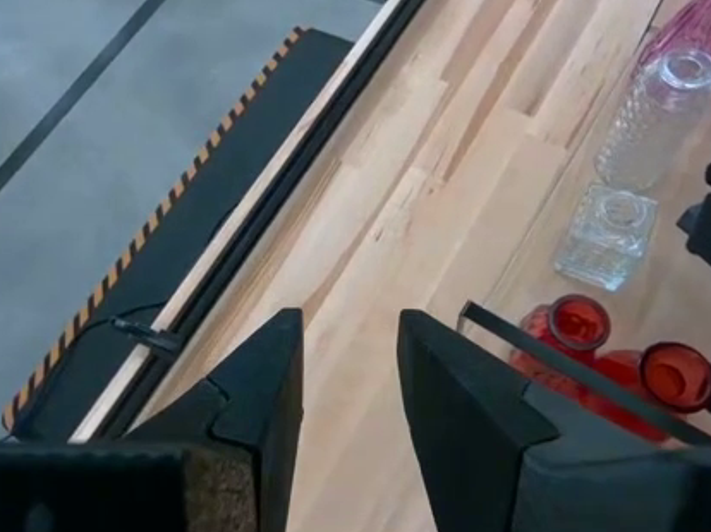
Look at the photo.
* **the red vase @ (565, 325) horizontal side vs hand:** Right.
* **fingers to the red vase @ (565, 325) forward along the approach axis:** 21.5 centimeters.
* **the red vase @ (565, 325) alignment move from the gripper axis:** Right by 15.3 centimeters, then down by 11.6 centimeters.
